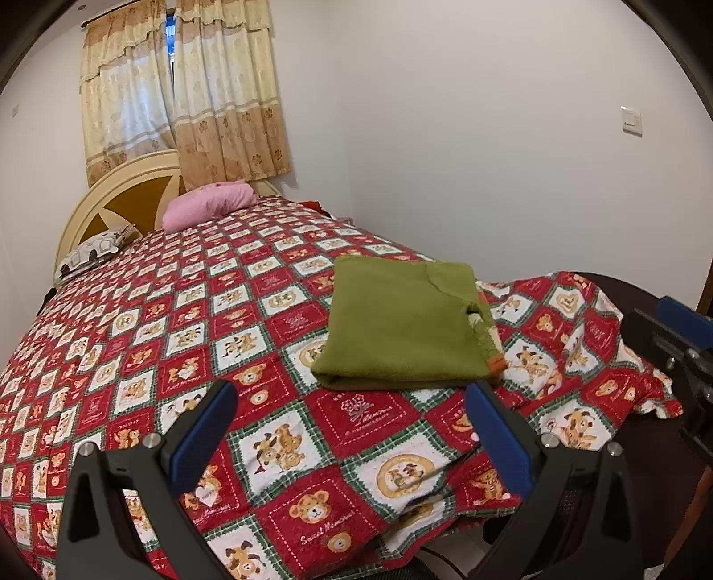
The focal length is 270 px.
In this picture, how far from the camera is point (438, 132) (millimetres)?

1207 millimetres

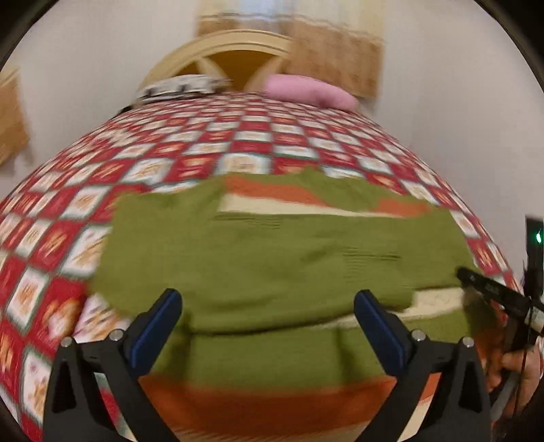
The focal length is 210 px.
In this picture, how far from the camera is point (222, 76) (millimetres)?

1265 millimetres

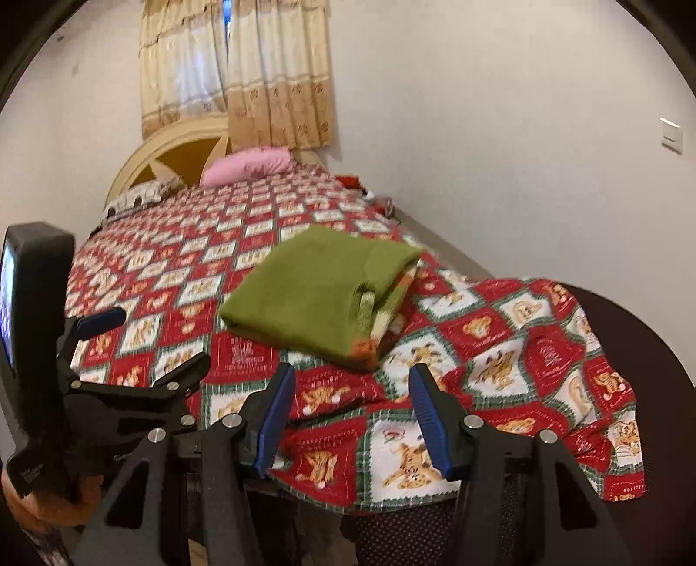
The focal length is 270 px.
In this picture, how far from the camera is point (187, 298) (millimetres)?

417 millimetres

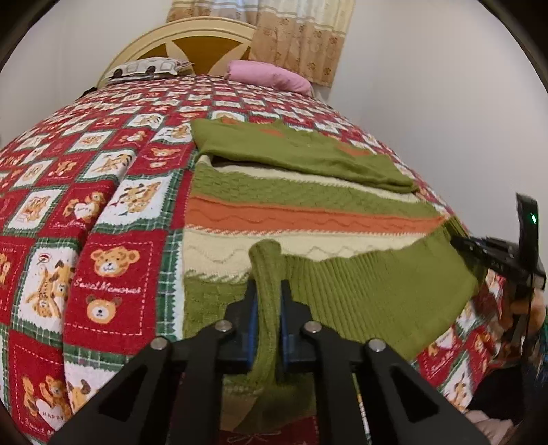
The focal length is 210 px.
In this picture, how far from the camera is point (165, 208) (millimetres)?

169 millimetres

